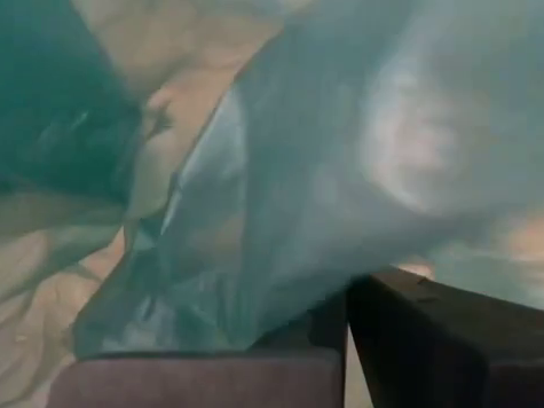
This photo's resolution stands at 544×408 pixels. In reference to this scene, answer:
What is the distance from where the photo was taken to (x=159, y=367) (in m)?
0.037

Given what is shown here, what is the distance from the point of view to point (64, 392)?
3.8 cm

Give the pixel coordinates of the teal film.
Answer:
[307,289]

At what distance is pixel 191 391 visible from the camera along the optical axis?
3.6cm

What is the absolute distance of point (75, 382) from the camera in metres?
0.038
